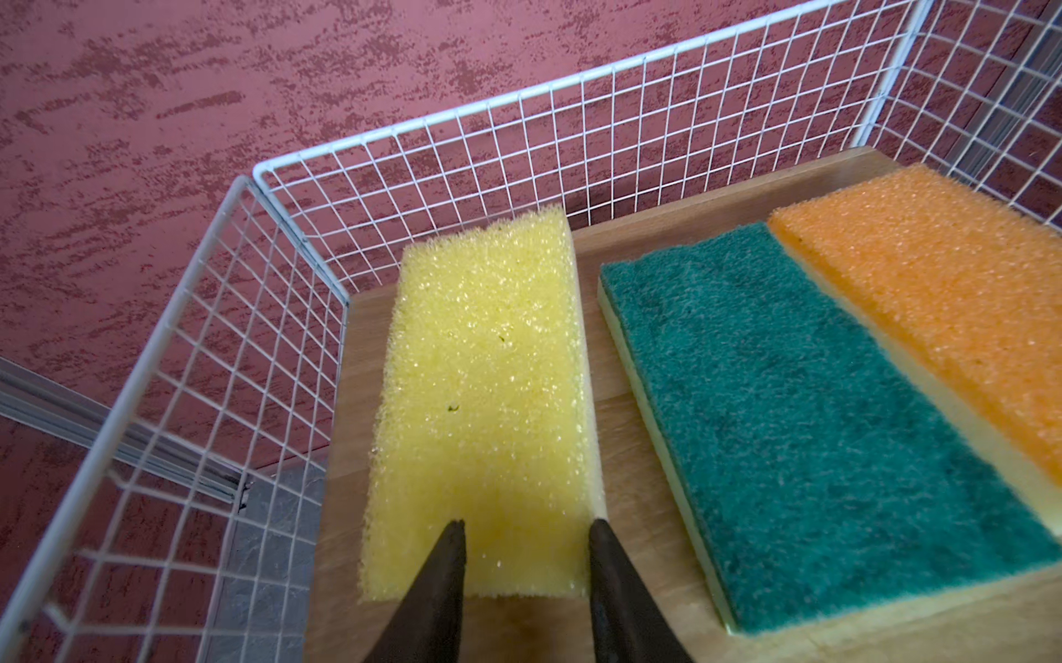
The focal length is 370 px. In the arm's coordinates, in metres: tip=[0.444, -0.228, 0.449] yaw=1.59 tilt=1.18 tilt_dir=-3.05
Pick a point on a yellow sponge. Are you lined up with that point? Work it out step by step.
Yellow sponge: pixel (483, 389)
Where the gripper would land if it went straight down: (523, 545)
Offset right in the image: about -0.010 m
Offset up in the image: about 0.038 m
Image right, in the arm's axes = (cos(yaw), sin(yaw)) = (cos(1.59), sin(1.59)) = (-0.019, 1.000)
Image up, in the arm's axes = (-sin(yaw), cos(yaw)) = (-1.000, -0.019)
Move = offset right * image right + offset up * image up = -0.010 * (-0.019, 1.000) + 0.038 * (-1.000, -0.019) = (-0.038, -0.011) m
Goal = tip + move = (0.444, -0.228) + (-0.038, -0.011) = (0.406, -0.239) m
Length of the move = sqrt((-0.038)^2 + (-0.011)^2) = 0.040 m
Lined up (within 0.02 m)? 0.040 >= 0.02, so no
